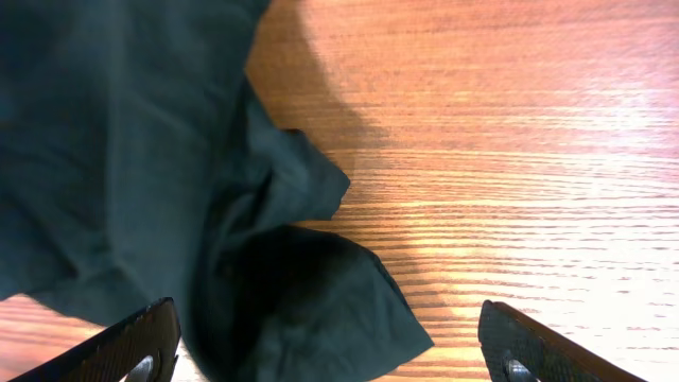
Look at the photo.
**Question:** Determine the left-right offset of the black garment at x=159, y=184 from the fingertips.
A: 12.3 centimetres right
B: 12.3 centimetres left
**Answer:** B

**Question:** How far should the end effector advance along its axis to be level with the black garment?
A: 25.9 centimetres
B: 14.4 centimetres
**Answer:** B

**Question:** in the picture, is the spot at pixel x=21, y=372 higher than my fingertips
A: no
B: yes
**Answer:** A

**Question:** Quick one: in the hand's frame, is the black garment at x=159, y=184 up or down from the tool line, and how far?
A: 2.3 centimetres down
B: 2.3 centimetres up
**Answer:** A

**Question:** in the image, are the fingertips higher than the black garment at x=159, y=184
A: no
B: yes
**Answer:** A

